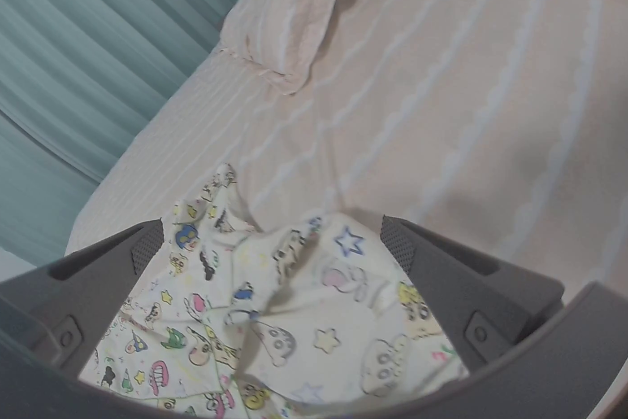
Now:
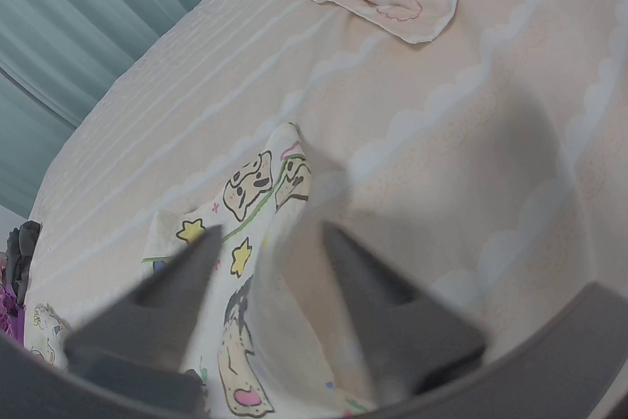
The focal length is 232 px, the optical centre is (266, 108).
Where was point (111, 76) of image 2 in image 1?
[128, 134]
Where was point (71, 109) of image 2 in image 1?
[91, 165]
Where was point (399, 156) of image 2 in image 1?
[277, 137]
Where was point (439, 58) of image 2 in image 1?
[298, 99]
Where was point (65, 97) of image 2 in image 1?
[86, 155]
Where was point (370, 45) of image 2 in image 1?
[276, 97]
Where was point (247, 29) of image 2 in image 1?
[228, 93]
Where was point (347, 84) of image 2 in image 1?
[265, 116]
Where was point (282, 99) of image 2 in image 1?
[243, 127]
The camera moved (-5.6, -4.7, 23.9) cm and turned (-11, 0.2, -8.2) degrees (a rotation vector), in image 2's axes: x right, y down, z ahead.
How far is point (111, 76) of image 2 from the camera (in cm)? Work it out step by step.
In image 1: (128, 134)
Lens distortion: too large to triangulate
Estimated depth ~ 118.9 cm
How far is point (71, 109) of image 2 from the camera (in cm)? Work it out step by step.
In image 1: (91, 165)
Lens distortion: too large to triangulate
Estimated depth ~ 119.6 cm
